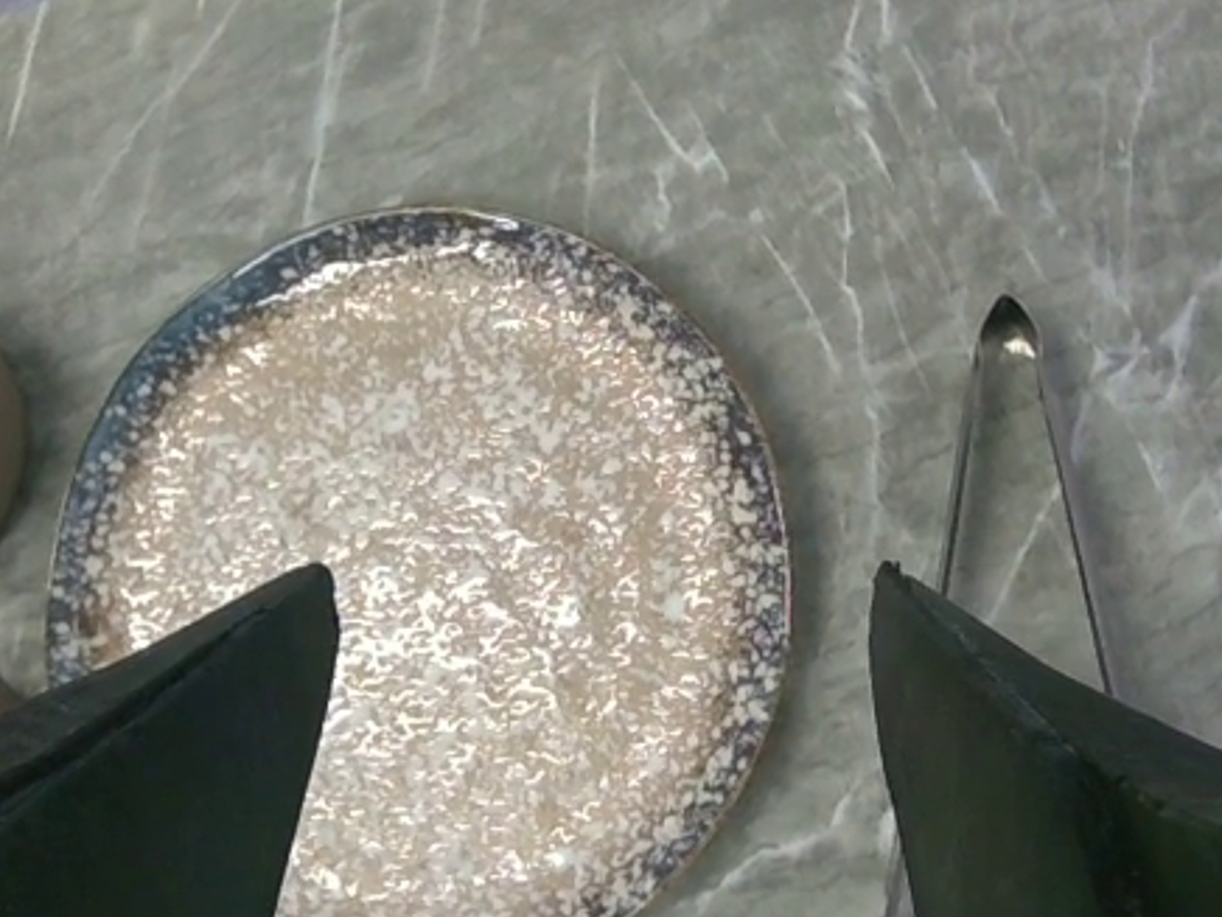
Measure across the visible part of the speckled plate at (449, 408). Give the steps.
Physical span ~ 26.7 cm
Edge pixels: (218, 285), (655, 892)
Span in the image = sqrt((655 - 218)**2 + (892 - 285)**2) = 748 px
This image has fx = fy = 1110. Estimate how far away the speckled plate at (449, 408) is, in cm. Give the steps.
Distance = focal length * physical span / span in the image = 1110 * 26.7 / 748 = 39.6 cm
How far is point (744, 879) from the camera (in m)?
0.360
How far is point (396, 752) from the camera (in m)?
0.382
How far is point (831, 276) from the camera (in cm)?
38.3
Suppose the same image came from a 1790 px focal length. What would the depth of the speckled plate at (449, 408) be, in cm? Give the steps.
Distance = focal length * physical span / span in the image = 1790 * 26.7 / 748 = 63.9 cm
